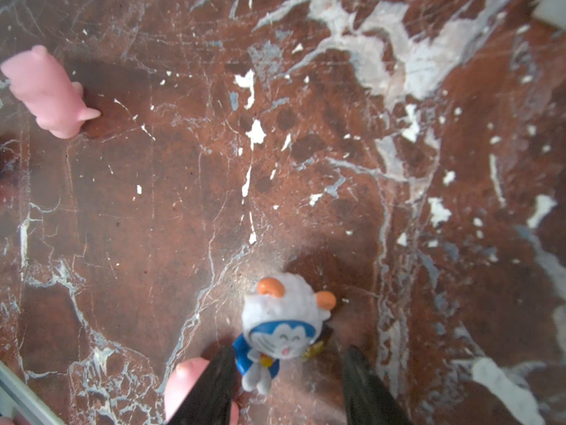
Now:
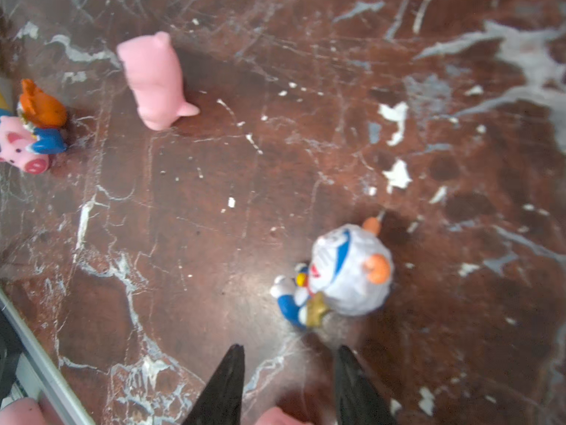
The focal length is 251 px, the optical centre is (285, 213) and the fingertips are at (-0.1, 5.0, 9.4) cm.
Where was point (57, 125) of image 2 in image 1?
out of view
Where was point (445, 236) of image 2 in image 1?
[295, 176]
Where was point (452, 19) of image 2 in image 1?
out of view
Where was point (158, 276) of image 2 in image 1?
[92, 272]
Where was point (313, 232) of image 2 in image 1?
[204, 198]
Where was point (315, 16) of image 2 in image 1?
[176, 8]
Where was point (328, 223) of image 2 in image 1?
[213, 187]
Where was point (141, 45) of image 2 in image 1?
[20, 60]
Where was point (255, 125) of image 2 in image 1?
[146, 116]
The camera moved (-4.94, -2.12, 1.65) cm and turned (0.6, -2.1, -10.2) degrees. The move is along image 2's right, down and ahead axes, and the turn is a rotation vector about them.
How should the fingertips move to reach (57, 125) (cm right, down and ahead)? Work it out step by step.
Same point in image 1: out of view, so can't triangulate
Depth ~ 20.3 cm
Right of the camera ~ -18.5 cm
Down from the camera ~ -6.7 cm
Offset = (right, down, depth) - fingertips = (-18.5, -6.7, 20.3) - (-0.1, 5.0, 9.4) = (-18.4, -11.7, 10.9) cm
If I closed now, would that point be between the fingertips? no
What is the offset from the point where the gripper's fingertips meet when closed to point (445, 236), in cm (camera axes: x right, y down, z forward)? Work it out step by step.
Same point in image 1: (295, 176)
Lens distortion: small
Corrected for the turn = (295, 176) rotated by (-0.6, 2.1, 10.2) degrees = (310, 182)
Shift in x = 310 - 445 = -135 px
Pixels from centre = 310 - 285 = 25 px
Depth = (focal length * move right - pixels from centre * move ahead) / shift = (251 * (-4.94) - 25 * 1.65) / (-135) = (-1239.94 - 41.25) / (-135) = -1281.19 / (-135) = 9.5 cm
Right of the camera = (x - centre x) * depth / focal length = (445 - 285) * 9.5 / 251 = 6.1 cm
Down from the camera = (y - centre y) * depth / focal length = (236 - 213) * 9.5 / 251 = 0.9 cm
Offset = (right, down, depth) - fingertips = (6.1, 0.9, 9.5) - (-0.1, 5.0, 9.4) = (6.2, -4.1, 0.1) cm
If I closed now, would that point be between the fingertips? no
